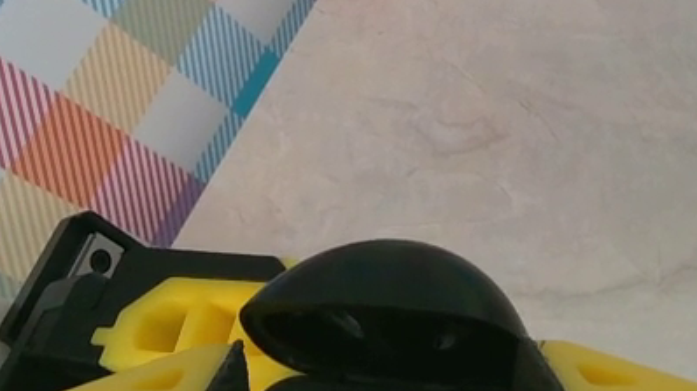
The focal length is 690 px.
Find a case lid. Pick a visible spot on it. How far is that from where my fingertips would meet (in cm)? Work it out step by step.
Where the fingertips would meet: at (379, 378), depth ≈ 9.3 cm
Case lid: at (386, 309), depth ≈ 9.5 cm
Ahead = object depth - fingertip depth = 9.5 - 9.3 = 0.2 cm
Right of the fingertips ≈ 0.1 cm
Down from the fingertips ≈ -0.9 cm
Total distance = √(ahead² + right² + down²) = √(0.2² + 0.1² + (-0.9)²) = 0.9 cm
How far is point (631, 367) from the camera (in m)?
0.078
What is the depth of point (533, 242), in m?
0.459
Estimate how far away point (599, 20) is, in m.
0.524
